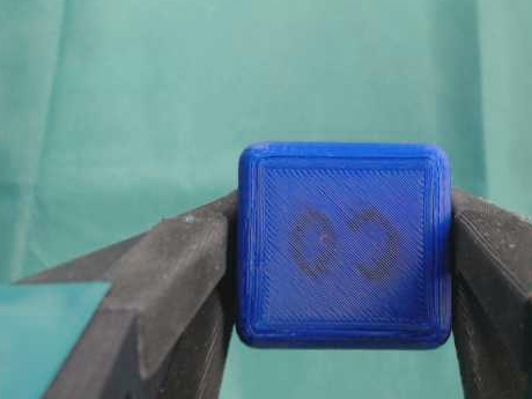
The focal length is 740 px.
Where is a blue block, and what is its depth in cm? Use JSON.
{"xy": [345, 223], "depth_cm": 14.4}
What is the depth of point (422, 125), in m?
0.403
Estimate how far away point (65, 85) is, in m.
0.407
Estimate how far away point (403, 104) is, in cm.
40.6
